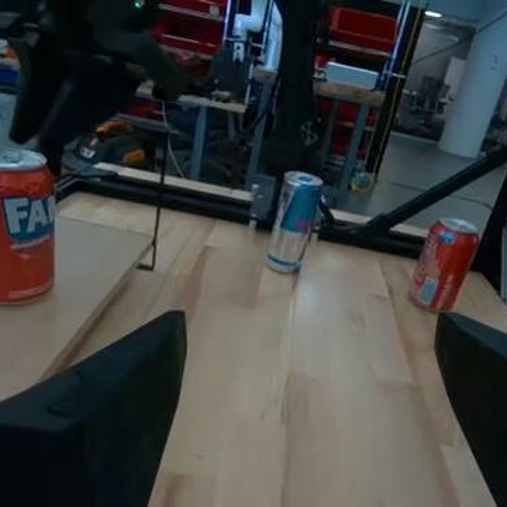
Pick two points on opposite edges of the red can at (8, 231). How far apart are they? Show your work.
Physical span ≈ 12.7 cm
Endpoints: (8, 149), (8, 303)
Span in pixels = 303 - 149 = 154 px
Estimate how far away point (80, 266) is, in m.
0.47
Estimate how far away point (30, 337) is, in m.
0.36
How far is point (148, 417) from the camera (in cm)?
8.0
